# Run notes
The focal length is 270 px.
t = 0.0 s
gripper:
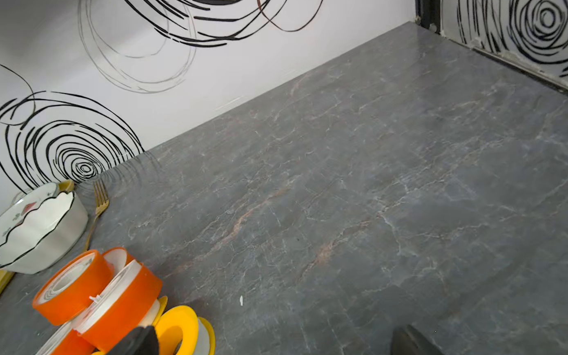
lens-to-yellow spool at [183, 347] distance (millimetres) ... 209
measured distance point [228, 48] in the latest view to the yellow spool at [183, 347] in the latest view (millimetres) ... 461
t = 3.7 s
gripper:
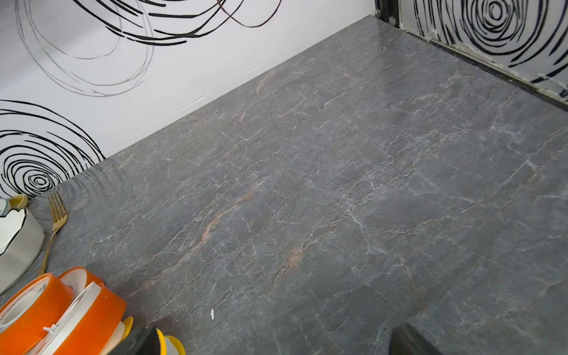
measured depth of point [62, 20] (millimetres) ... 427
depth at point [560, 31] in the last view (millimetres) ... 280
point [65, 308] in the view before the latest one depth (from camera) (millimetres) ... 252
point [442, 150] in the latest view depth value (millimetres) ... 258
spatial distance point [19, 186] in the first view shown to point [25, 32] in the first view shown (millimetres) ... 340
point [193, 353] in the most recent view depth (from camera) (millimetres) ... 218
